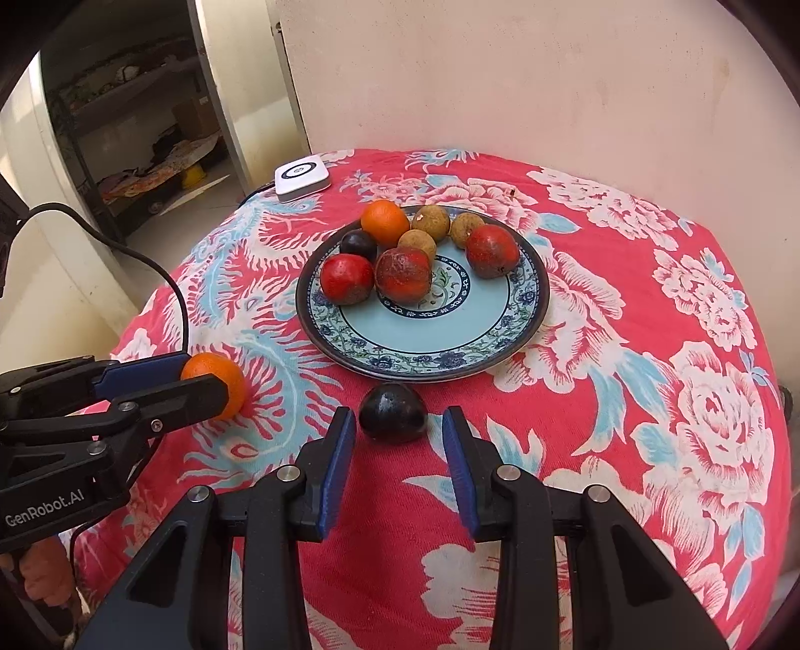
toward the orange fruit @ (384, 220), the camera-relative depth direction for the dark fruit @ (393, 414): farther
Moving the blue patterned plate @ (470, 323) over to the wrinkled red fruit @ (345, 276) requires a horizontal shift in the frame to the left.
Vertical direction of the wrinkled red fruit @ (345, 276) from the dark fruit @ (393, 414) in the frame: up
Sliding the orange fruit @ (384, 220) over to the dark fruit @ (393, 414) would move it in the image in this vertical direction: down.
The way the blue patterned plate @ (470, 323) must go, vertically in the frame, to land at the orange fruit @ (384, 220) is up.
